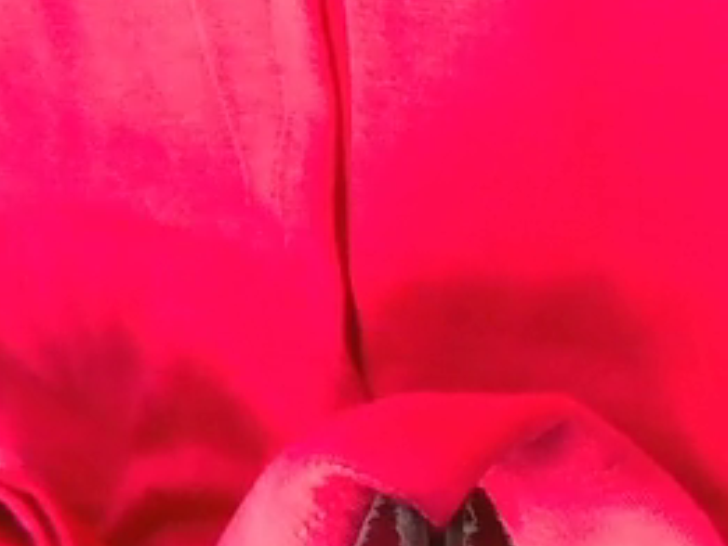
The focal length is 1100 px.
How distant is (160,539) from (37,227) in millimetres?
78

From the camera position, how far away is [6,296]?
0.260 meters

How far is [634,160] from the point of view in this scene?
0.594 ft

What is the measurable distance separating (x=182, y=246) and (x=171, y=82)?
0.112 ft

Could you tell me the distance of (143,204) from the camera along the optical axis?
233 mm

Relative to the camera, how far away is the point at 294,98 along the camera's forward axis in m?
0.204

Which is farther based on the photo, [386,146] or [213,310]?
[213,310]

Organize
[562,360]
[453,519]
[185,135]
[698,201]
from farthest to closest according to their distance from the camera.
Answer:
[185,135] → [562,360] → [698,201] → [453,519]

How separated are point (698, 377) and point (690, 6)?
64 millimetres

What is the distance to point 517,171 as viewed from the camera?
0.190m

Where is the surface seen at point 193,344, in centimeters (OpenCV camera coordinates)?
(-3.6, 1.6, 24.0)

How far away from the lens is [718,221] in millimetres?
179

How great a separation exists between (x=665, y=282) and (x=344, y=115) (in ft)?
0.212

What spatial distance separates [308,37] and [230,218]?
0.143 feet

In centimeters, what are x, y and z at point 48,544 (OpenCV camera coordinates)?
(-6.4, 5.6, 22.4)

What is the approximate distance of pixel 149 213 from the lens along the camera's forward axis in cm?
23.3

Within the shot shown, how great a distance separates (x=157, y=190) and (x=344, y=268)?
4.5 centimetres

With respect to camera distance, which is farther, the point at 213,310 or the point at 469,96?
the point at 213,310

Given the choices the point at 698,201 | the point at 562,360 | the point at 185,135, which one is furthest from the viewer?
the point at 185,135

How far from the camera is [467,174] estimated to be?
0.193 m

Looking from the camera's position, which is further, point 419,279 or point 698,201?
point 419,279

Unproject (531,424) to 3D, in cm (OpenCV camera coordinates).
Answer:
(2.6, 2.4, 16.9)

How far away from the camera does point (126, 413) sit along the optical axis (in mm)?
257
